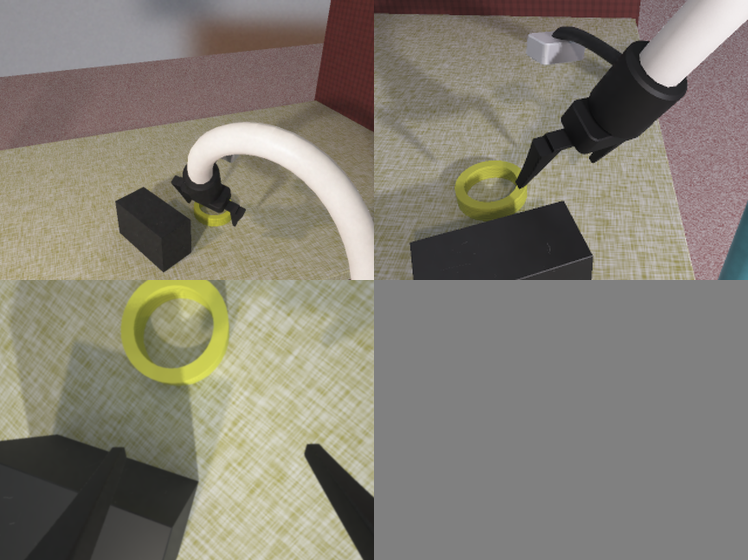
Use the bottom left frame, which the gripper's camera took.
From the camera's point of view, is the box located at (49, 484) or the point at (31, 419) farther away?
the point at (31, 419)
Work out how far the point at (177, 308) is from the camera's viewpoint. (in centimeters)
approx. 23.6 centimeters
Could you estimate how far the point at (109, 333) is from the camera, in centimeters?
approx. 25.3 centimeters
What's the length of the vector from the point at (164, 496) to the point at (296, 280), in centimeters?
approx. 22.8 centimeters
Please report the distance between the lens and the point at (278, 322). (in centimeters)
approx. 21.5 centimeters
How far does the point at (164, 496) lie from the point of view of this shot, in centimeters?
approx. 17.9 centimeters
